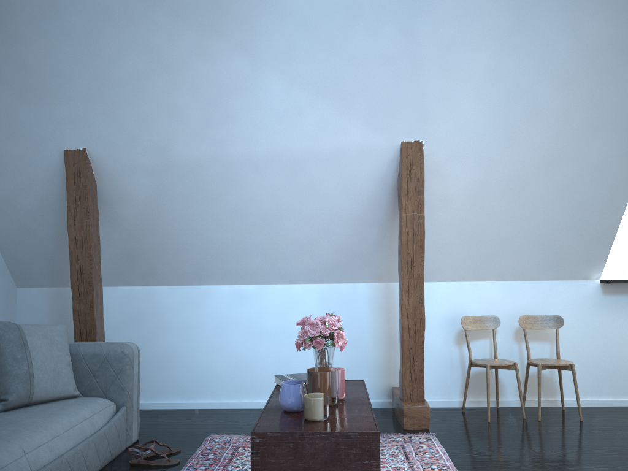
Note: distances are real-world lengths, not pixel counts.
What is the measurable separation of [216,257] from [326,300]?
91 centimetres

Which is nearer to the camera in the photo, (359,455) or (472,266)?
(359,455)

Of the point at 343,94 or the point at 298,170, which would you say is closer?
the point at 343,94

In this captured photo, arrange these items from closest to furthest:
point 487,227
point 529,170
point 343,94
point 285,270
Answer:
point 343,94
point 529,170
point 487,227
point 285,270

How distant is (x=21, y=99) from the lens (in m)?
3.40

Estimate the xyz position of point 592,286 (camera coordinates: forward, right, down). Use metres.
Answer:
(4.18, 2.14, 0.39)

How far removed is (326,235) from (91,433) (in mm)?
1990

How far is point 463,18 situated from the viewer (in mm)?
3069

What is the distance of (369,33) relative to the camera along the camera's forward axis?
313cm

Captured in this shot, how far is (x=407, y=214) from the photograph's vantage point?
3.56 m

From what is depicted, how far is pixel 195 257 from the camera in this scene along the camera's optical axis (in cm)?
412

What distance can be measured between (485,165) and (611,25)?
1.05 metres

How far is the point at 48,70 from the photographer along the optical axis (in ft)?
10.8

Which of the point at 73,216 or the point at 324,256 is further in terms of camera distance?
the point at 324,256

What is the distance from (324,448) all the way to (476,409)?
8.67ft

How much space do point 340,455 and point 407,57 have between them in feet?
7.61

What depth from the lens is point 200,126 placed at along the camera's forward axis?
3483 mm

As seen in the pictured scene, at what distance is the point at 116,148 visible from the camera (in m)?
3.59

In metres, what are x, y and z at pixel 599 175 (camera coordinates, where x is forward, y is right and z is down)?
(3.65, 1.91, -0.40)

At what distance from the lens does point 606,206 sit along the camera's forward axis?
3792 mm

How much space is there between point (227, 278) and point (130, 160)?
117 centimetres

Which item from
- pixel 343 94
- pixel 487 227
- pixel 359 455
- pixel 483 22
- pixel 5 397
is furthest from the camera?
pixel 487 227

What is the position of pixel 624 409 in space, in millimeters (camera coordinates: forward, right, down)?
(3983, 2275, 1278)
